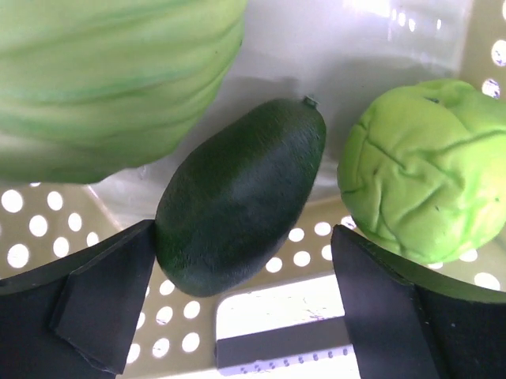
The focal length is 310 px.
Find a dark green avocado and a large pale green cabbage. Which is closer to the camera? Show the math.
Dark green avocado: at (234, 199), depth ≈ 11.1 cm
Large pale green cabbage: at (107, 80), depth ≈ 5.4 cm
Comparison: 5.4 < 11.1
Closer to the camera: large pale green cabbage
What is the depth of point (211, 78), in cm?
7.4
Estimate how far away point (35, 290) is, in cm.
6.8
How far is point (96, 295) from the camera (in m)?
0.092
